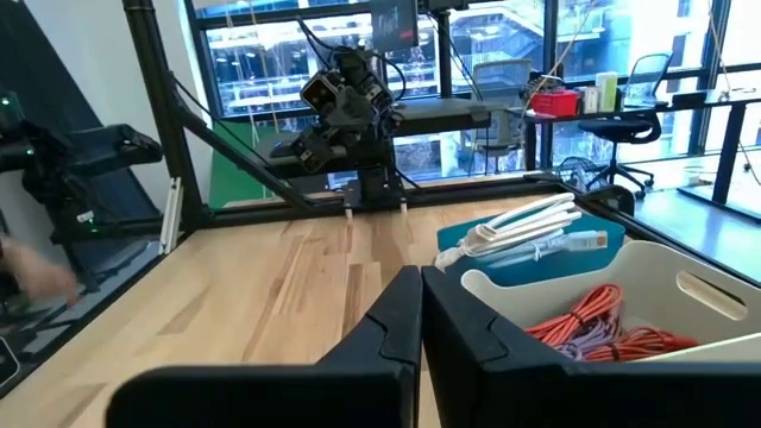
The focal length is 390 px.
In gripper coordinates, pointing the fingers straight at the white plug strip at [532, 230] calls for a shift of 12.7 cm to the right and 8.9 cm down.
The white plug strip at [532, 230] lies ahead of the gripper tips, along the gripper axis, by 24.8 cm.
